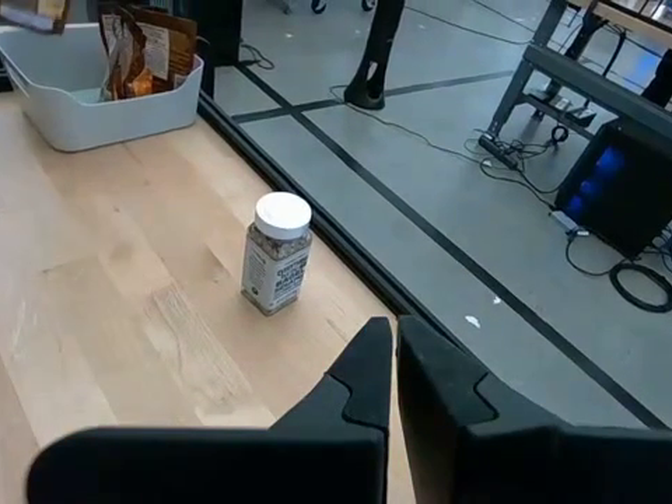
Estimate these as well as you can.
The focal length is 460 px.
Relative to the camera, the spot at pixel [230, 28] sits at a depth of 2.56 metres.
From the viewpoint of this photo, the spot at pixel [581, 347] is 1.64 metres away.
Of the spot at pixel [357, 130] and the spot at pixel [224, 237], the camera is closer to the spot at pixel [224, 237].
Measured from the camera, the spot at pixel [632, 177] is 1.99 metres away.
Measured from the camera, the spot at pixel [367, 149] is 2.31 metres away.
The camera is separated from the spot at pixel [338, 437] by 0.04 metres.
